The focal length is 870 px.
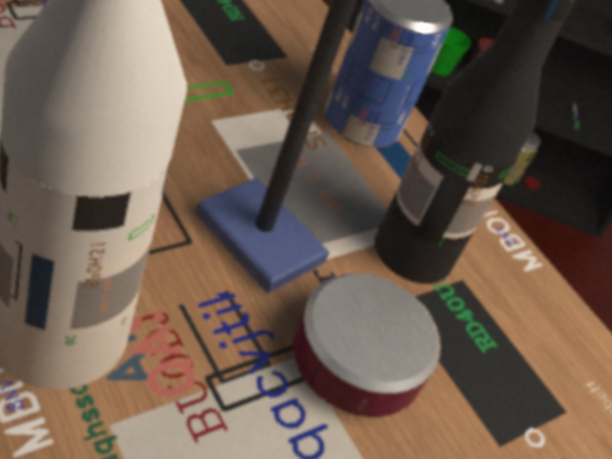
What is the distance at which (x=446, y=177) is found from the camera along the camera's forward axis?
0.541 meters

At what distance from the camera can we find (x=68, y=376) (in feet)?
1.571

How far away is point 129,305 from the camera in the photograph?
1.529 feet

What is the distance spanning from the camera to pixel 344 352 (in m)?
0.507

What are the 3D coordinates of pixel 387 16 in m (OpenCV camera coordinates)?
(0.058, -0.151, 0.608)

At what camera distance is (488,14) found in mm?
2006

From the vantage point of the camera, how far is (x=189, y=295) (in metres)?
0.550

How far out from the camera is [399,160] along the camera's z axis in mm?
693

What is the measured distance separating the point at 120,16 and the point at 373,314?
262 mm

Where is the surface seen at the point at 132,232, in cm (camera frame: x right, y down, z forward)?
(-8.0, 0.1, 41.3)

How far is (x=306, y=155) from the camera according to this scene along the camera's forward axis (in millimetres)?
667
